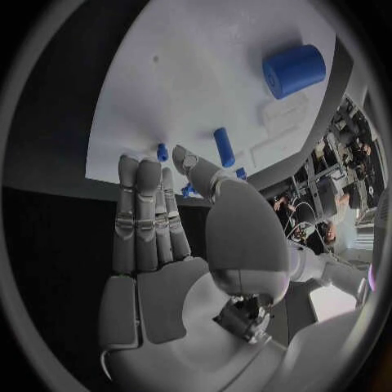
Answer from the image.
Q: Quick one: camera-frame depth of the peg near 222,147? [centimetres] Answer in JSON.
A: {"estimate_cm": 11.7}
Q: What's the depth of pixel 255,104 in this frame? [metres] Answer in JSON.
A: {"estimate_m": 0.103}
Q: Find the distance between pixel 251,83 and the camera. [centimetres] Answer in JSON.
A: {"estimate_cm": 8.1}
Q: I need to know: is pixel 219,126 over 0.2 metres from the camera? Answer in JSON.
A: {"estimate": false}
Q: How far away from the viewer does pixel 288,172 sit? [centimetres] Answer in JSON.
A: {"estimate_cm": 43.8}
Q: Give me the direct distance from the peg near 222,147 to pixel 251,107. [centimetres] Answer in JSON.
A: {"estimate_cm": 6.1}
